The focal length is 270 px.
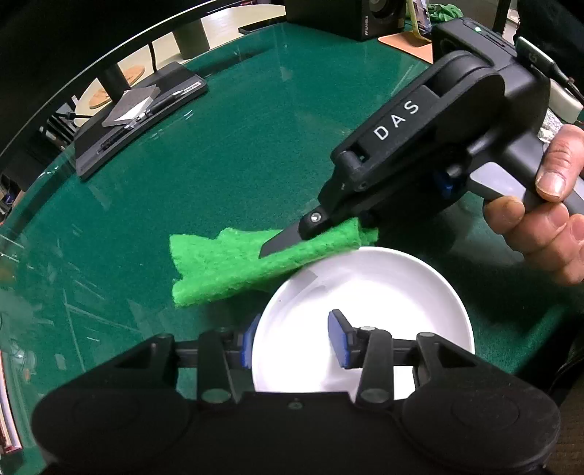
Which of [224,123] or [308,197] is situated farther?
[224,123]

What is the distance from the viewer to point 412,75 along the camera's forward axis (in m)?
0.290

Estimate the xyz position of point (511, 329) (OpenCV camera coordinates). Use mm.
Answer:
(166, 59, 154)

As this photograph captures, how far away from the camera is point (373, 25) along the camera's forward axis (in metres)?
0.325

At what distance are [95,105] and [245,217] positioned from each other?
2.074 ft

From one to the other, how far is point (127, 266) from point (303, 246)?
0.584 ft

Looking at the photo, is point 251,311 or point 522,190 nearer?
point 522,190

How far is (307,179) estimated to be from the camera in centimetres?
22.7

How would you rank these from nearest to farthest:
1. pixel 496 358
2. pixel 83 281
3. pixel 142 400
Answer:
1. pixel 142 400
2. pixel 496 358
3. pixel 83 281

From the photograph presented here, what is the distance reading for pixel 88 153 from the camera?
0.280 metres

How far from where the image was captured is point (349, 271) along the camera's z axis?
15.0 cm

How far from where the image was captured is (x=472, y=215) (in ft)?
0.644

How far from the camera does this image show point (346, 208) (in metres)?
0.117

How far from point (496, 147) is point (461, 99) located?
5.2cm

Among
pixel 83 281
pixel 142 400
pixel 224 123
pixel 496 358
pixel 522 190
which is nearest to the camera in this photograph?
pixel 142 400

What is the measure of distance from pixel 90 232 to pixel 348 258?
271mm

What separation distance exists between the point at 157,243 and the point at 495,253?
289 mm

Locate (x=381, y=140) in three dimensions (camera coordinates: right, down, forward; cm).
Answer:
(3.1, -4.1, 9.0)

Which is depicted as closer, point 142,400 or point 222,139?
point 142,400

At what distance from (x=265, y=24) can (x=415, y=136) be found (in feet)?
2.303

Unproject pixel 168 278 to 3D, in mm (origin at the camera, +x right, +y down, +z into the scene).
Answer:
(-104, 21, 203)

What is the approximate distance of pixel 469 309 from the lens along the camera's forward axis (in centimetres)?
16.7

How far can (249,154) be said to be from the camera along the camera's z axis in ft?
0.814
